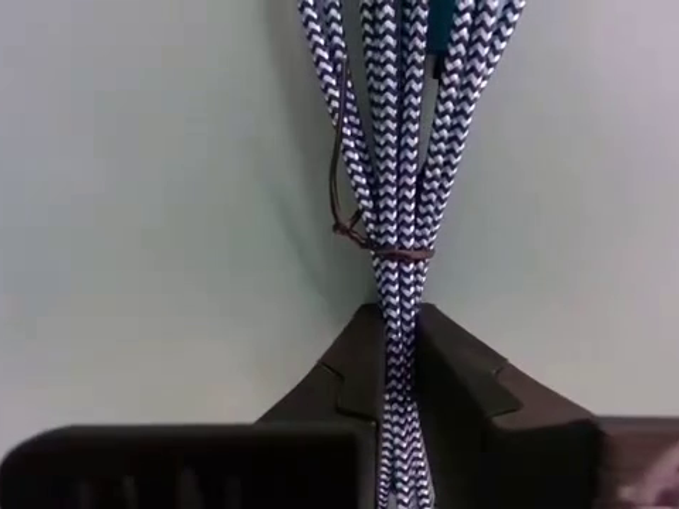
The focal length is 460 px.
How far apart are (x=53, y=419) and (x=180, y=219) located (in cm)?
6.4

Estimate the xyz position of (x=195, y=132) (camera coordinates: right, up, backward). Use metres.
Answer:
(-0.031, 0.027, -0.100)

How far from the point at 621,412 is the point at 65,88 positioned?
0.514 ft

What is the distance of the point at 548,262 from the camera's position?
107 mm

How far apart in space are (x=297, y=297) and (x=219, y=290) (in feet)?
0.061

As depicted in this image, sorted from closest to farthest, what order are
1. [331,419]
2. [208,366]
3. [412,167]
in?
[331,419] → [412,167] → [208,366]

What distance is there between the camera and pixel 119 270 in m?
0.109

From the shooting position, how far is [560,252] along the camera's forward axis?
0.350ft

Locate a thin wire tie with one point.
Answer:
(392,252)

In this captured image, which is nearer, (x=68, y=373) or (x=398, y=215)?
(x=398, y=215)

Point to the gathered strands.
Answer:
(398,306)

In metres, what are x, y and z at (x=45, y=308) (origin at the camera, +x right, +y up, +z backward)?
(-0.070, -0.013, -0.112)

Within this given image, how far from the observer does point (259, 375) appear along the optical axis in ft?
0.378

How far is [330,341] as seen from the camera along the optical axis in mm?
112

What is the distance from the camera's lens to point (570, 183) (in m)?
0.102

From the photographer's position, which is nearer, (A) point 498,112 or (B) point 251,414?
(A) point 498,112

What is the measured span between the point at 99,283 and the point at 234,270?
32mm

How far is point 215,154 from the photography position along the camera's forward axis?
0.102 metres

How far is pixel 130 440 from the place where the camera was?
34 mm
